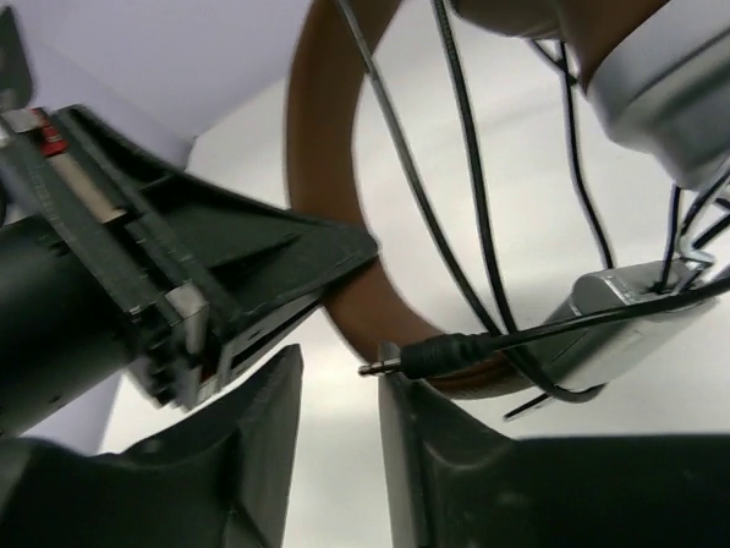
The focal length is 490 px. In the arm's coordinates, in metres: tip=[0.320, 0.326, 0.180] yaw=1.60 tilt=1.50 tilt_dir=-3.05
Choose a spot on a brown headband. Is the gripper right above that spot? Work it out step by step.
Brown headband: at (368, 310)
Spot straight below the gripper: (539, 457)
Gap right in the image ~ 0.000 m
Gap up in the image ~ 0.024 m
Image right, in the arm's axes = (cos(yaw), sin(yaw)) = (cos(1.60), sin(1.60)) = (-0.029, 1.000)
Image up, in the arm's axes = (-sin(yaw), cos(yaw)) = (-1.000, -0.029)
Move = gap right * image right + gap up * image up = 0.000 * (-0.029, 1.000) + 0.024 * (-1.000, -0.029) = (-0.024, -0.001) m
New position = tip + move = (0.320, 0.326) + (-0.024, -0.001) = (0.296, 0.325) m
Distance to move = sqrt((-0.024)**2 + (-0.001)**2) = 0.024 m
Lined up (within 0.02 m)? 0.024 >= 0.02, so no
